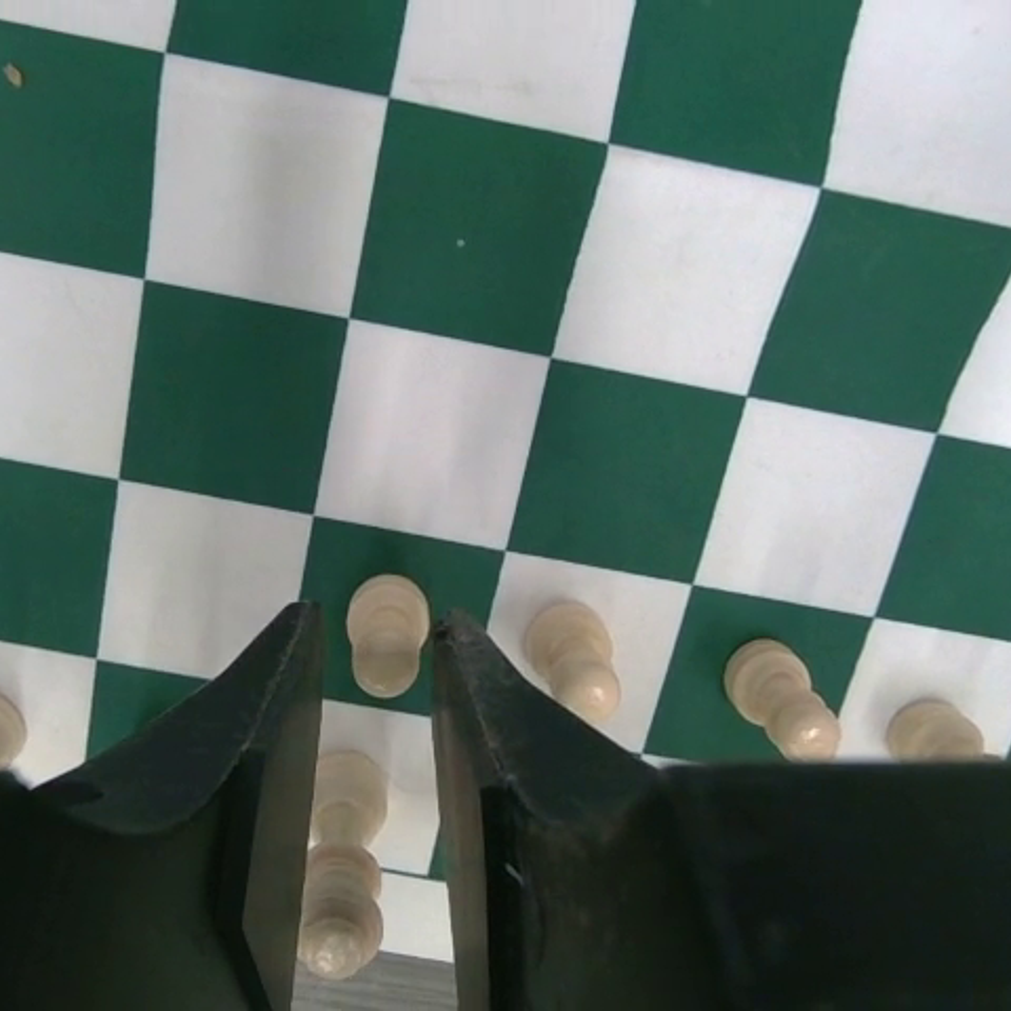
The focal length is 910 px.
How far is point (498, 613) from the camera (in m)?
0.18
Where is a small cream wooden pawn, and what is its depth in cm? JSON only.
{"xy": [776, 700], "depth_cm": 16.4}
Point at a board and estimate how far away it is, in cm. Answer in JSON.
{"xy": [725, 316], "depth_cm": 16.2}
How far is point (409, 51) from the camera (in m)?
0.15
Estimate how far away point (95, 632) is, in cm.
17.8
